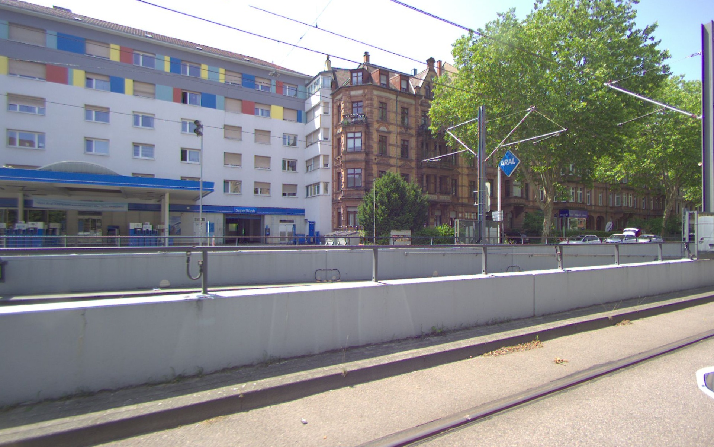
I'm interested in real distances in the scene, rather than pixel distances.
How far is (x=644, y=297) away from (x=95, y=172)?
94.4ft

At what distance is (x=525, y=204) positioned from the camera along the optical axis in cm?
5003

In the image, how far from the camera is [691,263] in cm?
939

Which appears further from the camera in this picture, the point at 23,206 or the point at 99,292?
the point at 23,206

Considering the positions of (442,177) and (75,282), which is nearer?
(75,282)

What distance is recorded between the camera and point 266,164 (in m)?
41.2

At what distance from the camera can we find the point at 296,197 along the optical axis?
42.8 m

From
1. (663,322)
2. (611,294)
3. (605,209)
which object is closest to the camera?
(663,322)

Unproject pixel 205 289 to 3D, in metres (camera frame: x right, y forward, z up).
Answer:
(-4.28, 10.15, -1.70)

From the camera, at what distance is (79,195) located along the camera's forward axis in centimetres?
3231

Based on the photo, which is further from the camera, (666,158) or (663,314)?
(666,158)

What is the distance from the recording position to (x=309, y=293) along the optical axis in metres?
11.6

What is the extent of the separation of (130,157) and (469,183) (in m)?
36.5

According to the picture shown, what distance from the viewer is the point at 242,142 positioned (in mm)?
39632

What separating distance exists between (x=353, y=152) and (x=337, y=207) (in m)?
6.09

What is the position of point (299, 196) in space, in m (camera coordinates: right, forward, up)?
(-7.07, 42.91, 3.29)

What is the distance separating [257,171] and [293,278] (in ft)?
100

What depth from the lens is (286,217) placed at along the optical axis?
139 feet

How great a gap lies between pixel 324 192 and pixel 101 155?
2088 cm

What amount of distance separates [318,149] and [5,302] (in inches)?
1304

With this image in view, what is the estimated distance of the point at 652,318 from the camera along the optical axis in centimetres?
649

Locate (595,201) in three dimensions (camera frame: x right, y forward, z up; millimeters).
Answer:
(38468, 59798, 3900)

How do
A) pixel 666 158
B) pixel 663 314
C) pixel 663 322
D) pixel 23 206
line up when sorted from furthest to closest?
1. pixel 666 158
2. pixel 23 206
3. pixel 663 314
4. pixel 663 322
